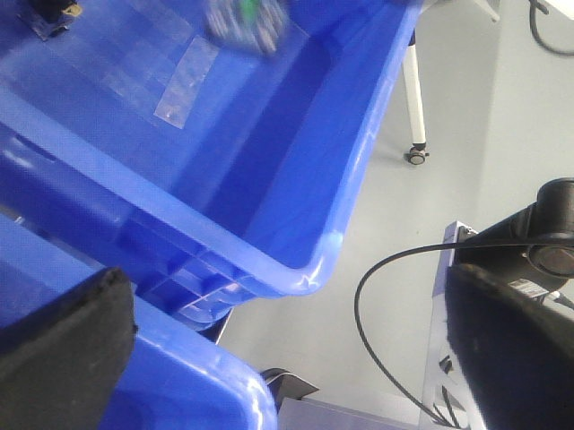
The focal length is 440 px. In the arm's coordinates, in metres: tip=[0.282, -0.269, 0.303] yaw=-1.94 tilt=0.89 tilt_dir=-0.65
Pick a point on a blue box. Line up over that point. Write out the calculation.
Blue box: pixel (200, 166)
Spot straight below the gripper: (206, 367)
Offset right in the image ~ 0.005 m
Offset up in the image ~ 0.200 m
Image right, in the arm's axes = (cos(yaw), sin(yaw)) = (cos(-1.94), sin(-1.94)) = (-0.361, -0.933)
Image up, in the arm's axes = (-sin(yaw), cos(yaw)) = (0.933, -0.361)
Move = offset right * image right + offset up * image up = 0.005 * (-0.361, -0.933) + 0.200 * (0.933, -0.361) = (0.185, -0.077) m
Target = tip + move = (0.282, -0.269) + (0.185, -0.077) = (0.467, -0.346) m
Distance to move = sqrt(0.185**2 + (-0.077)**2) = 0.200 m
Lined up already (within 0.02 m)? 0.200 >= 0.02, so no
